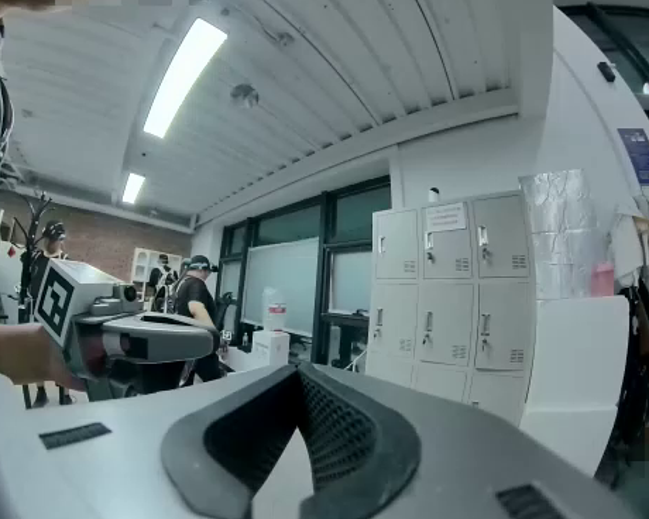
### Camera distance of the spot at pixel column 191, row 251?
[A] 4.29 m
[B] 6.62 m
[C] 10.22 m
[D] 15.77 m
[A]

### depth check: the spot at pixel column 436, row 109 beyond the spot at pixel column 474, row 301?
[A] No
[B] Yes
[B]

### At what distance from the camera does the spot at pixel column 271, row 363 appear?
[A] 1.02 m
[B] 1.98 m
[B]

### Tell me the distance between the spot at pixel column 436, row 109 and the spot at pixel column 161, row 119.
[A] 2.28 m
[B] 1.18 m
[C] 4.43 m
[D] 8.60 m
[A]

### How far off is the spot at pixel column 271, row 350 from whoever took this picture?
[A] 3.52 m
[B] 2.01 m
[B]

